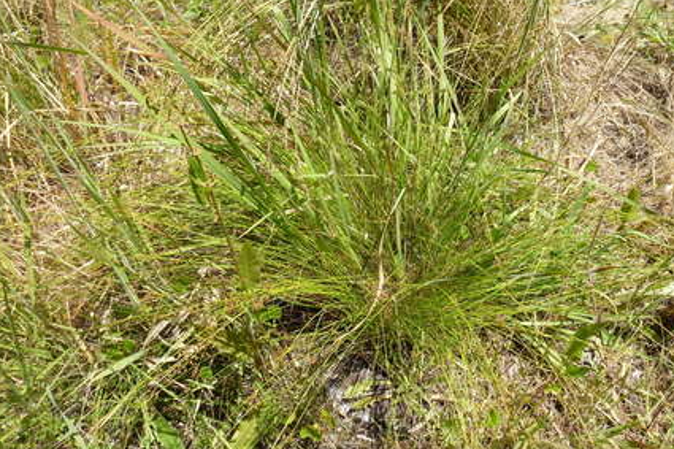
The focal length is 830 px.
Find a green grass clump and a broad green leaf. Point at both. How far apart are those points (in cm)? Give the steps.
Green grass clump: pixel (403, 194), depth ~ 87.9 cm
Broad green leaf: pixel (118, 365), depth ~ 83.1 cm
Gap in the image plane ~ 33.6 cm
Depth gap = 87.9 - 83.1 = 4.8 cm
Total distance = sqrt(gap in the image plane**2 + depth gap**2) = sqrt(33.6**2 + 4.8**2) = 33.9 cm
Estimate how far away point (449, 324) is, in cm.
87.7
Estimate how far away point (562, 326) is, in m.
0.927
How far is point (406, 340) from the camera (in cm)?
91.0
